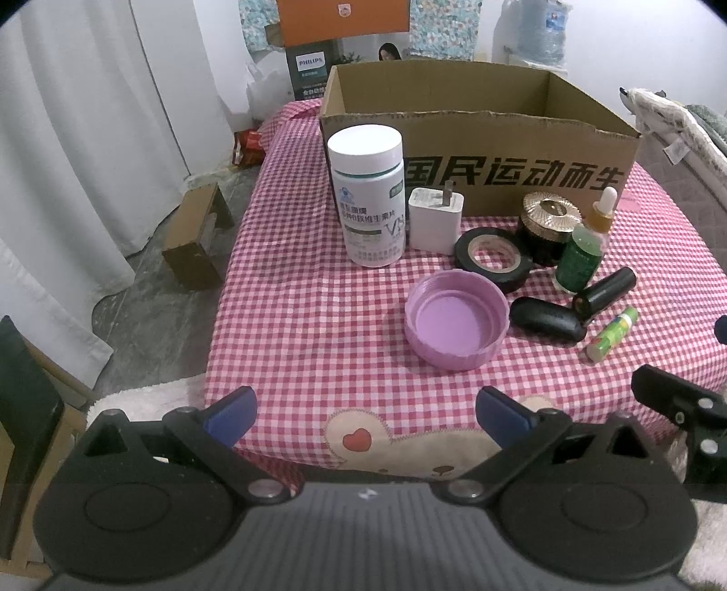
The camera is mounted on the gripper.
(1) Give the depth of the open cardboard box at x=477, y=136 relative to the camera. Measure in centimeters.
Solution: Close to 24.0 centimeters.
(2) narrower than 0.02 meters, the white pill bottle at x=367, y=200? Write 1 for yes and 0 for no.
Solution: 0
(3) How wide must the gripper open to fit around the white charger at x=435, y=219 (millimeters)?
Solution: I'd estimate 42 millimeters.
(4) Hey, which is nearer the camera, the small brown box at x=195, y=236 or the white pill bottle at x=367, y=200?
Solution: The white pill bottle, by the look of it.
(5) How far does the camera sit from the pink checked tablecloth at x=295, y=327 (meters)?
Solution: Looks like 0.254 meters.
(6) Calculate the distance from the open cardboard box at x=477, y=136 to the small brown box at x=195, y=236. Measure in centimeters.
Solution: About 78.1 centimeters.
